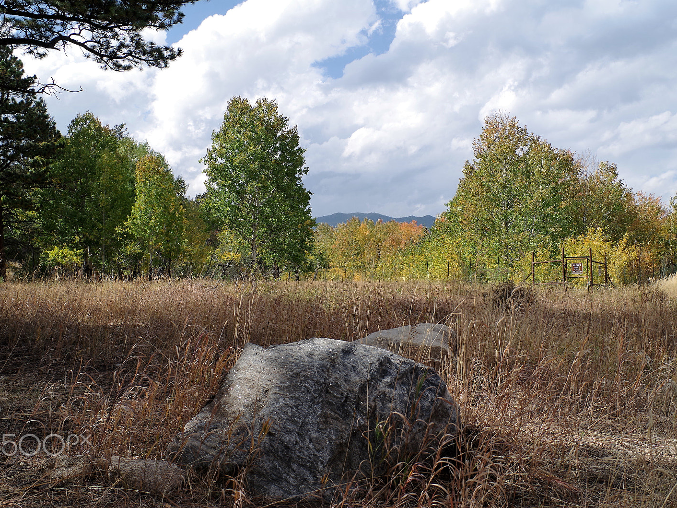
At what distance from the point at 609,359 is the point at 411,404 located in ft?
12.3

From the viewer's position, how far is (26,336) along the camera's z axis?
5.45 metres

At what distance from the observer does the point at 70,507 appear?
187 centimetres

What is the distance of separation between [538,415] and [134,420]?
3305mm

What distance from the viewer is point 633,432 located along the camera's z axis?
10.9 feet

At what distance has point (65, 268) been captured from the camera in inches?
772

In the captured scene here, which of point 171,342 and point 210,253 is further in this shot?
point 210,253

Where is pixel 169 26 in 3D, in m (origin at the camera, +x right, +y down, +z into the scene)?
(-2.90, -3.94, 6.70)

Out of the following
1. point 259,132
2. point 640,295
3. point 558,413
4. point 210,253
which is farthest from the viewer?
point 210,253

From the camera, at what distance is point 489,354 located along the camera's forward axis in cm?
448

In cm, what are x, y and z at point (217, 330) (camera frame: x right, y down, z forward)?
(-178, 113, 571)

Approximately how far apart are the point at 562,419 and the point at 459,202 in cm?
2422

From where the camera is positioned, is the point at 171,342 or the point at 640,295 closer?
the point at 171,342

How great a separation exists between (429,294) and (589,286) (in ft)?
27.3

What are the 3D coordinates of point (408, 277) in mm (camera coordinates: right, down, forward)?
(2066, 689, 11072)

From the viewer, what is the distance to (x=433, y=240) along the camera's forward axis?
1250 inches

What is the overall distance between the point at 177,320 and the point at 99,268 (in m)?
20.6

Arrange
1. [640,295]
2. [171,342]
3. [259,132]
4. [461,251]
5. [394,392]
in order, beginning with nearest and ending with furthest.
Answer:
[394,392] → [171,342] → [640,295] → [259,132] → [461,251]

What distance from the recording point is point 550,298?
10098 mm

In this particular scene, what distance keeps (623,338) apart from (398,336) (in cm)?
323

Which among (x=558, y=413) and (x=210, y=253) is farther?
(x=210, y=253)

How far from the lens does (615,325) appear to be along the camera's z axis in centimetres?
601

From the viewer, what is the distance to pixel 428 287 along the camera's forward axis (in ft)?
30.9
